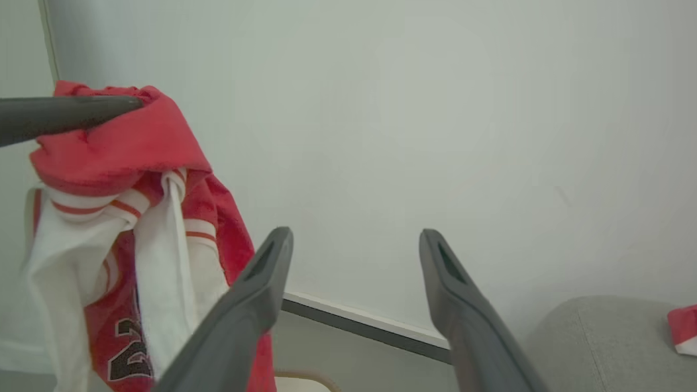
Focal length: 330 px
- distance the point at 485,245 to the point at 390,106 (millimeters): 312
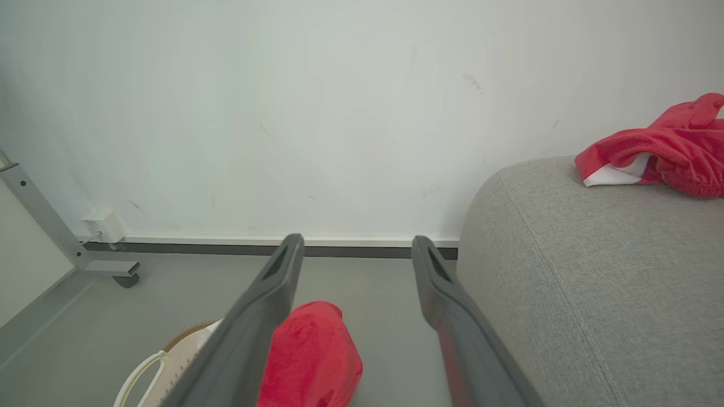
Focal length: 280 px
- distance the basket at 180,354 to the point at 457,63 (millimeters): 700
